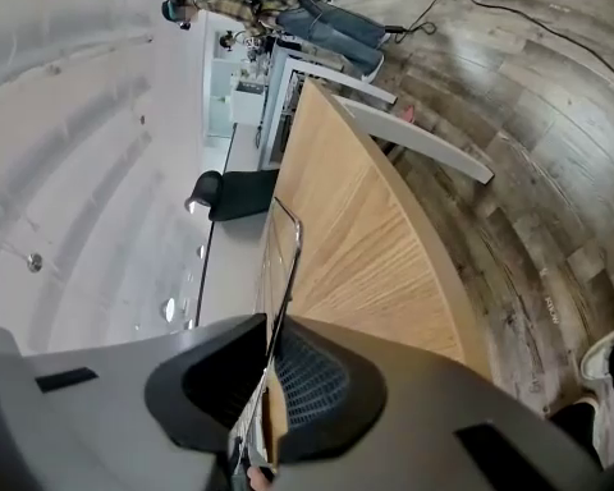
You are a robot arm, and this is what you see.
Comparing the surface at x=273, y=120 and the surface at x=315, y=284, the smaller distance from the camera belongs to the surface at x=315, y=284.
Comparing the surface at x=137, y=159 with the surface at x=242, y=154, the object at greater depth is the surface at x=137, y=159.
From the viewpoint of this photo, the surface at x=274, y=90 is ninety-four centimetres away.
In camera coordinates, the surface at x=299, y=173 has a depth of thirty-six centimetres.
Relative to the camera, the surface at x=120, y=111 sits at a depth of two hundred thirteen centimetres.
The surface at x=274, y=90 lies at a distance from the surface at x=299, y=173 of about one hundred centimetres.
